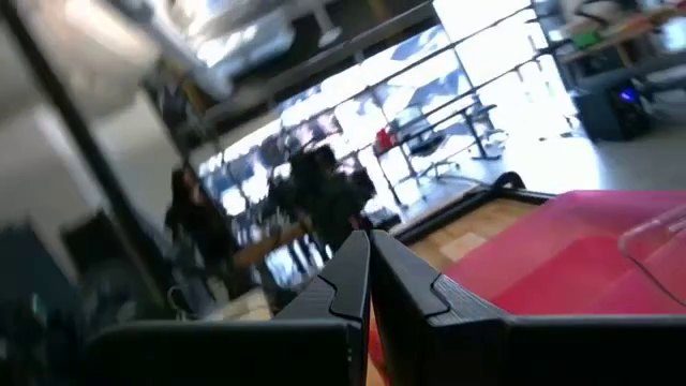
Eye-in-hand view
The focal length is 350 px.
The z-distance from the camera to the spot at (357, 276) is 7.5 cm.
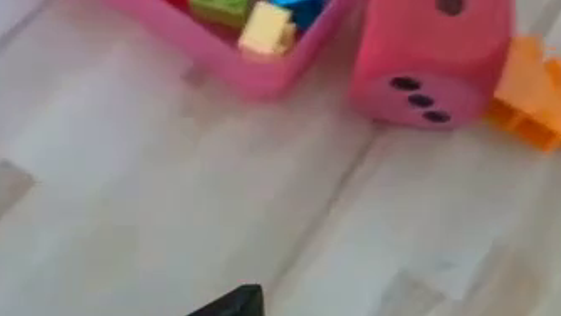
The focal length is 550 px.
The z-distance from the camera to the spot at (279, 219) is 33.0 cm.
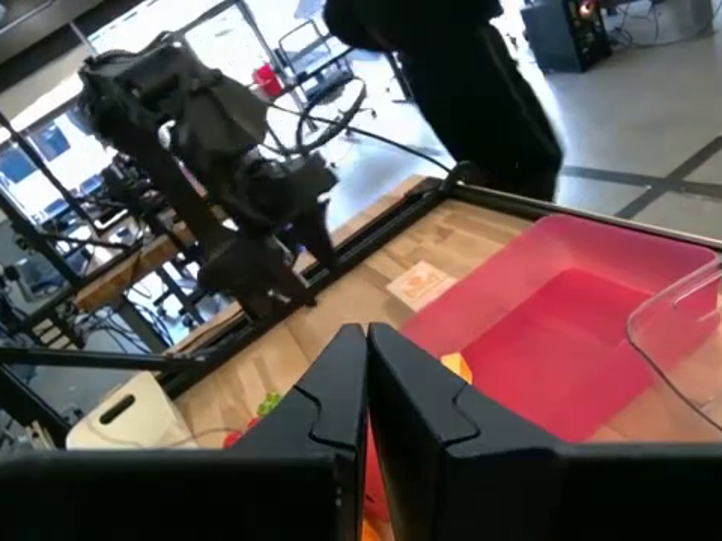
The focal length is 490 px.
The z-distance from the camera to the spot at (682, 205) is 198.2 cm.
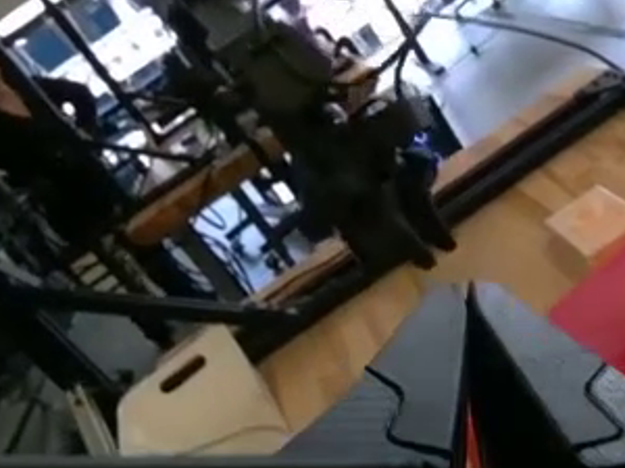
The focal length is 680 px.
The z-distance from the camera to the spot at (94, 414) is 80.8 cm.
